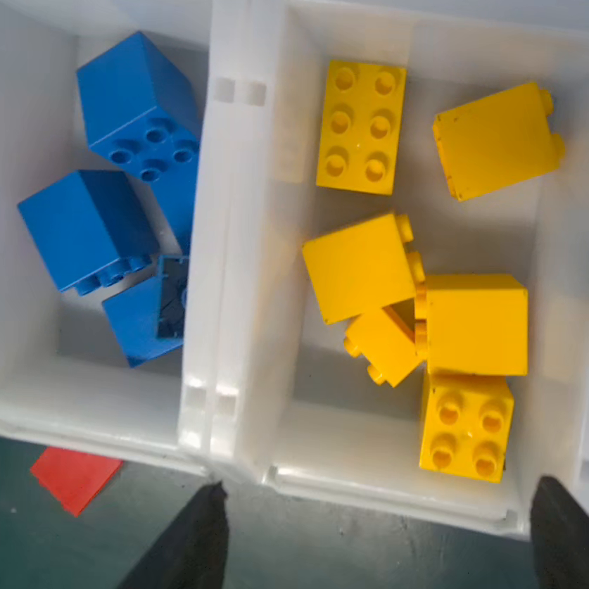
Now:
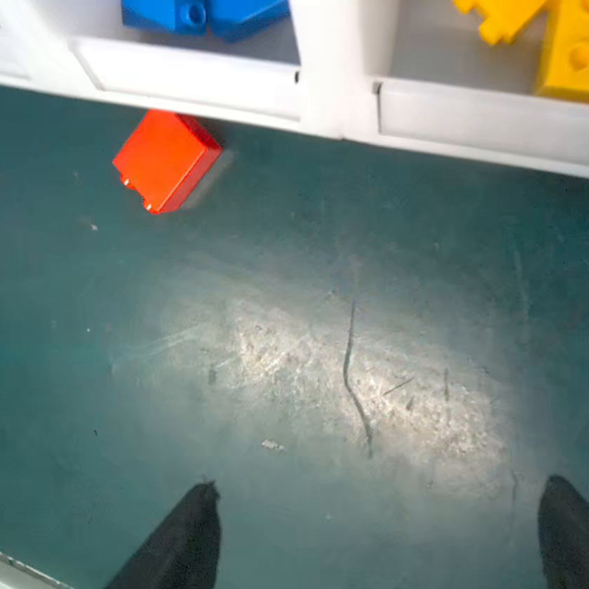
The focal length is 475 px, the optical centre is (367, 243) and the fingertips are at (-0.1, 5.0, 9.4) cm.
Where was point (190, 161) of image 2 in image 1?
[99, 477]
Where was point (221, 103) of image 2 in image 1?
[123, 446]
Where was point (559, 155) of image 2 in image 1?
[435, 508]
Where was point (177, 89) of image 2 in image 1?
[81, 434]
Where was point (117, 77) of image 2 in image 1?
[25, 422]
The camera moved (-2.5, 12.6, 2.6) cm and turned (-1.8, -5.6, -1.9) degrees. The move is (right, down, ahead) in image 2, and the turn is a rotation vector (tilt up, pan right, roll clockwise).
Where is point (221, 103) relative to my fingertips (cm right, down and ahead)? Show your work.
Match in image 1: (123, 446)
Lens distortion: small
Corrected for the turn = (123, 446) rotated by (1.8, 5.6, 1.9) degrees = (176, 413)
Disparity in y = 413 - 103 = 310 px
Pixels from centre = 413 - 243 = 170 px
Depth = (focal length * move down - pixels from centre * move ahead) / disparity = (475 * 12.6 - 170 * 2.6) / 310 = (5985 - 442) / 310 = 5543 / 310 = 17.9 cm
Right of the camera ~ -5.5 cm
Down from the camera ~ -4.9 cm
From the fingertips = (right, down, depth) - fingertips = (-5.5, -4.9, 17.9) - (-0.1, 5.0, 9.4) = (-5.4, -9.9, 8.5) cm
Would the fingertips close on that exact spot? no
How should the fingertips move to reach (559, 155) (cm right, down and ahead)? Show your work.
Match in image 1: (435, 508)
Lens distortion: small
Corrected for the turn = (435, 508) rotated by (1.8, 5.6, 1.9) degrees = (473, 496)
Disparity in y = 496 - 155 = 341 px
Pixels from centre = 496 - 243 = 253 px
Depth = (focal length * move down - pixels from centre * move ahead) / disparity = (475 * 12.6 - 253 * 2.6) / 341 = (5985 - 657.8) / 341 = 5327.2 / 341 = 15.6 cm
Right of the camera ~ 6.3 cm
Down from the camera ~ -2.7 cm
From the fingertips = (right, down, depth) - fingertips = (6.3, -2.7, 15.6) - (-0.1, 5.0, 9.4) = (6.4, -7.7, 6.2) cm
Would the fingertips close on that exact spot? no
